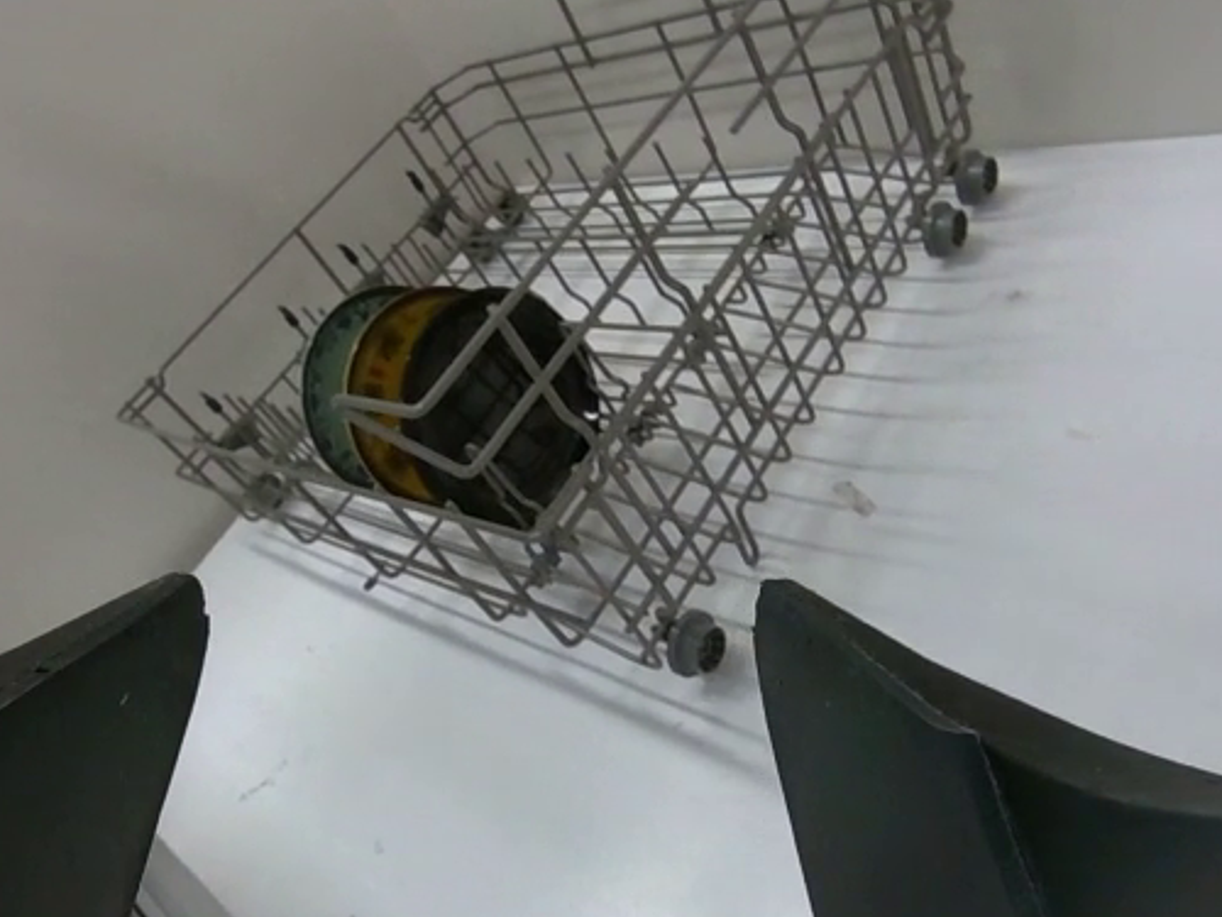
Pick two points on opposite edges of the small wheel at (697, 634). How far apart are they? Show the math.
Physical size ≈ 3.3 cm
Edge pixels: (697, 610), (697, 676)
Apparent size = 676 - 610 = 66 px
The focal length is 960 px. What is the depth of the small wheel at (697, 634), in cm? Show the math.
Depth = focal length × physical size / apparent size = 960 × 3.3 / 66 = 48.0 cm
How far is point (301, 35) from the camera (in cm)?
84.9
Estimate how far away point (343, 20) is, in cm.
87.3
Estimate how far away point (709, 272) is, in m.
0.735
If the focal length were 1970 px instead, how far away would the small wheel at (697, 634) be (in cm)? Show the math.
Depth = focal length × physical size / apparent size = 1970 × 3.3 / 66 = 98.5 cm
